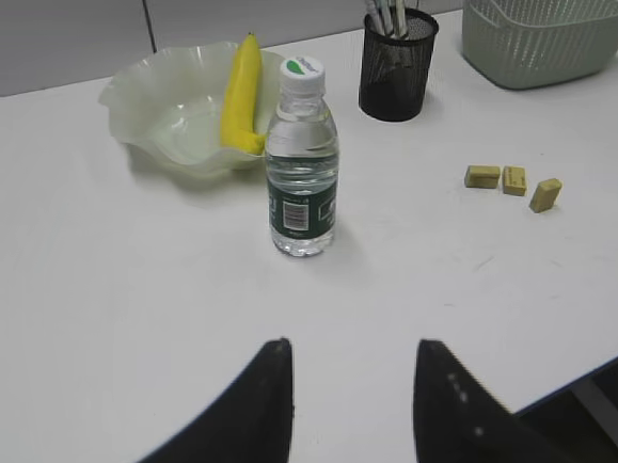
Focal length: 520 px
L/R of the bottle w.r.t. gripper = left
